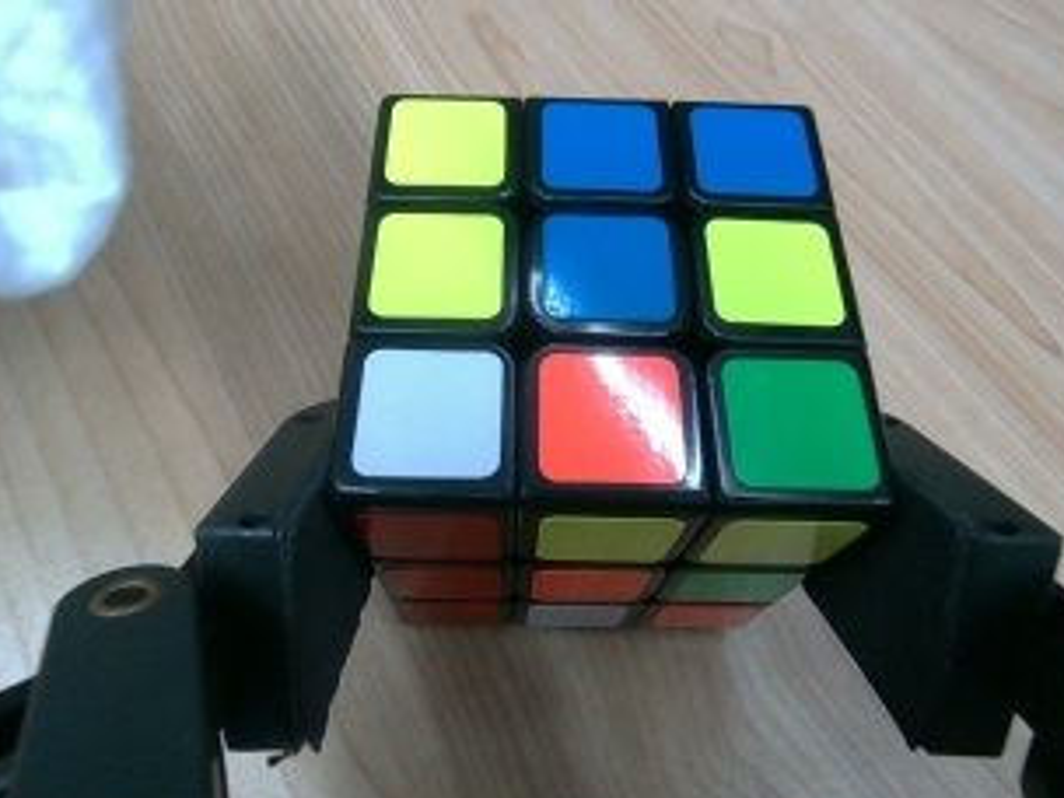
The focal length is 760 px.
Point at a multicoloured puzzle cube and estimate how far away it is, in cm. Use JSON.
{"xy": [610, 463], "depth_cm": 6.6}
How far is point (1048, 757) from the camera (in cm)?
6.4
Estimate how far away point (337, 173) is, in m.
0.16
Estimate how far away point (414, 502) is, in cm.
6.6
